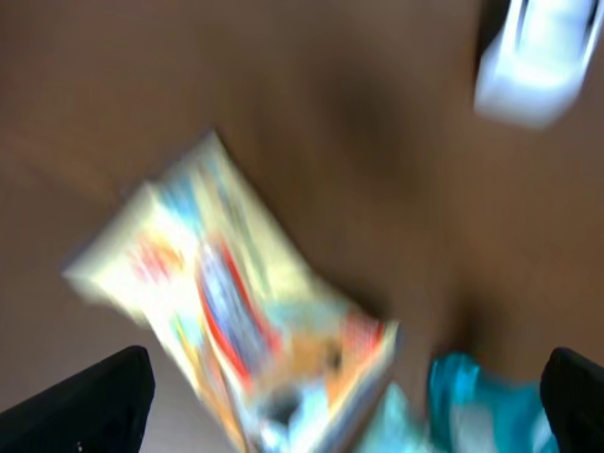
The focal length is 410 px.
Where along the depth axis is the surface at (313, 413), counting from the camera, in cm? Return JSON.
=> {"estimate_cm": 25.7}
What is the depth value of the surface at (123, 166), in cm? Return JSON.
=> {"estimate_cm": 32.3}
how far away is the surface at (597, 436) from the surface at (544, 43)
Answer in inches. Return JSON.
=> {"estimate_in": 14.4}
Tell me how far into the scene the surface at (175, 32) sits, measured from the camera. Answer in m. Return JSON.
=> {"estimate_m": 0.350}
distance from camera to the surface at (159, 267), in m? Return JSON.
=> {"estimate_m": 0.274}
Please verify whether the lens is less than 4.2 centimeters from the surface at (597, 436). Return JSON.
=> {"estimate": false}
